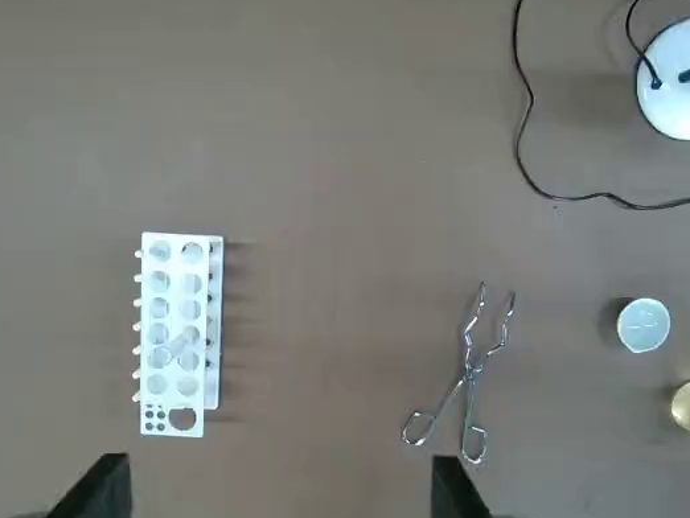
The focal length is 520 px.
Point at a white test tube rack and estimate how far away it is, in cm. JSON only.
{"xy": [180, 336], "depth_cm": 55.1}
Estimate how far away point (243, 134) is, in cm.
62.0
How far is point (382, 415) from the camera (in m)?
0.664
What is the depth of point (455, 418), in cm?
66.4
